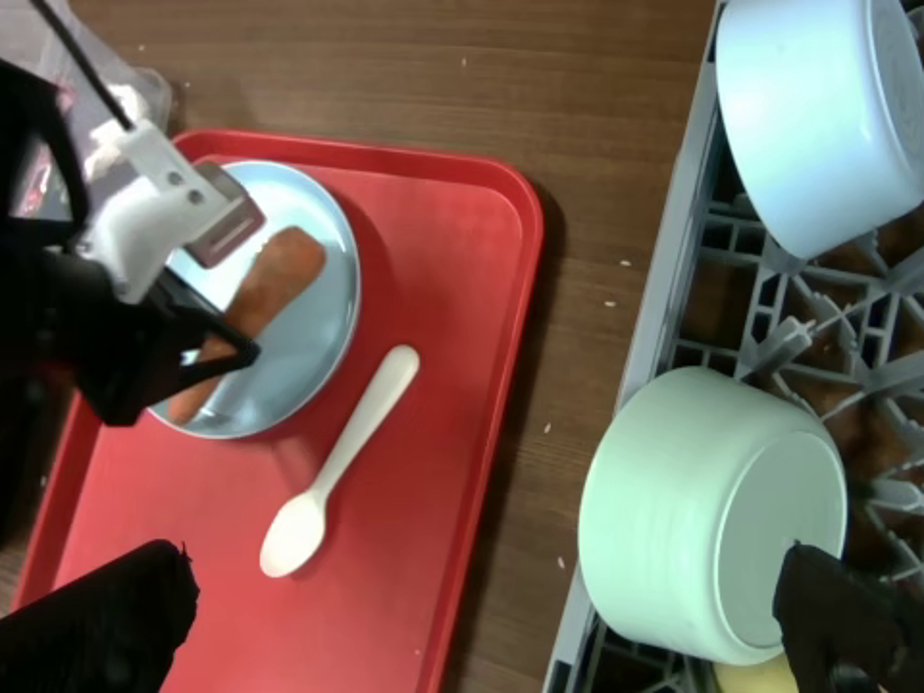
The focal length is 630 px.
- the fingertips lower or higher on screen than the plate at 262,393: lower
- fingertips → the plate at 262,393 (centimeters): 32.6
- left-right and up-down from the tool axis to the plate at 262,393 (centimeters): left by 13.9, down by 11.9
